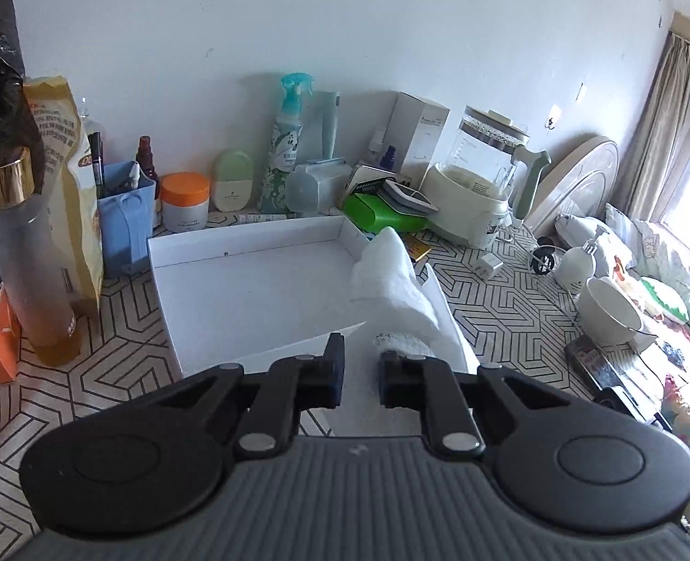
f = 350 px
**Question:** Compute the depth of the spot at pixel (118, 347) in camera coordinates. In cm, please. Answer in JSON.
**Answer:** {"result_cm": 26.6}

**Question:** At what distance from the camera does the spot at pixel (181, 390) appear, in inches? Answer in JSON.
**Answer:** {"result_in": 3.1}

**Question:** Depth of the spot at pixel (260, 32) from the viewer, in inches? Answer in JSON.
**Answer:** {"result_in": 13.9}

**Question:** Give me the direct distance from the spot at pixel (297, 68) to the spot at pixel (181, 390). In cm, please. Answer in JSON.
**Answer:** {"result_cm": 46.9}

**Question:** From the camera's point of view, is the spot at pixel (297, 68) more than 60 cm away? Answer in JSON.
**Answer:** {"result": false}

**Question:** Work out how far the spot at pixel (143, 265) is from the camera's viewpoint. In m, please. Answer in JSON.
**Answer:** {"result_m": 0.319}

